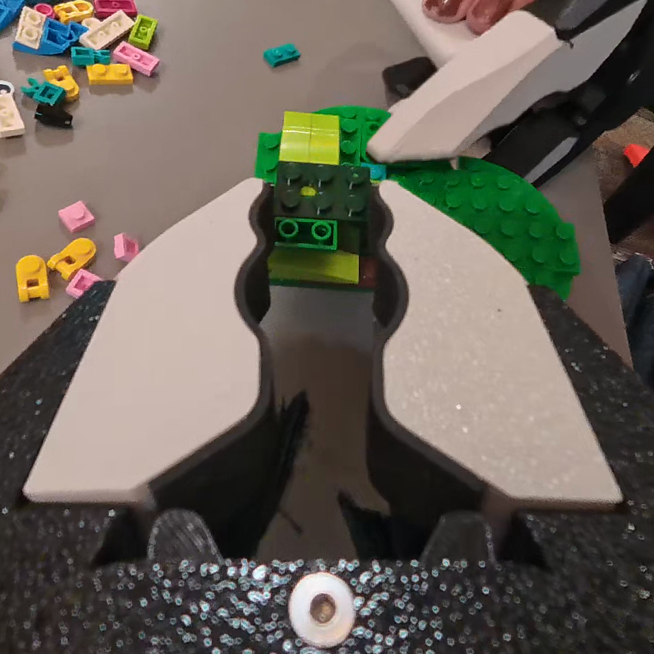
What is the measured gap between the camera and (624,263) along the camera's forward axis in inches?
17.54

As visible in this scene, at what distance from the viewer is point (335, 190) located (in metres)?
0.14

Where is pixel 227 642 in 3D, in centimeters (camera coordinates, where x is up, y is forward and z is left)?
(-2.6, 5.3, 0.9)

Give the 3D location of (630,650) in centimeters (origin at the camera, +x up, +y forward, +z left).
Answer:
(-2.6, 5.4, -2.6)

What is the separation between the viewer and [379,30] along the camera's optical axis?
27.0 cm

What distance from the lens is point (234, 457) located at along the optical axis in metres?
0.07

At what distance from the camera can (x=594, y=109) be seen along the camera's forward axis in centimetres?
19.4

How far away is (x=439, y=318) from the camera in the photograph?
0.291 feet

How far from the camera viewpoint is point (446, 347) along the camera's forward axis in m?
0.08

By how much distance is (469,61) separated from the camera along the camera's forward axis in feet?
0.45

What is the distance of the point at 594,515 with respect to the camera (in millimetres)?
67
